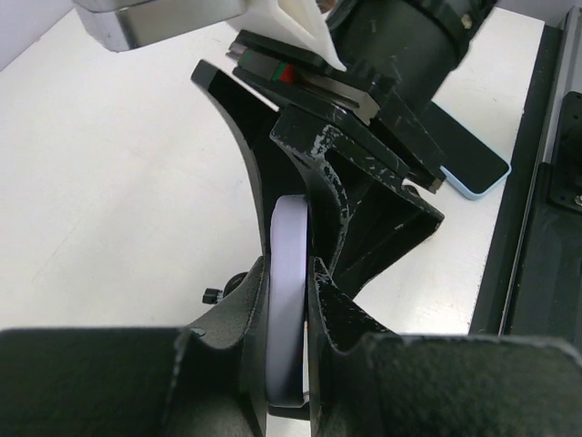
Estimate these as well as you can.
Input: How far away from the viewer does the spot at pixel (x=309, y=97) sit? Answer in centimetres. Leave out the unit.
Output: 10.6
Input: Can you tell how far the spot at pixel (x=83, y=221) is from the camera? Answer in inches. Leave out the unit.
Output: 16.2
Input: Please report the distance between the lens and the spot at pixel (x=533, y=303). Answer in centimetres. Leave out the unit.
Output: 38.2
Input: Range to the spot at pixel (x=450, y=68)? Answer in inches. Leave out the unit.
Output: 5.5
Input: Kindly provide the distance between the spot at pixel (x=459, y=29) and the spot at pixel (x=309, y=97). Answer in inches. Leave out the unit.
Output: 2.8
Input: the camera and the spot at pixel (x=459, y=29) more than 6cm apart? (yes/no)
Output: yes
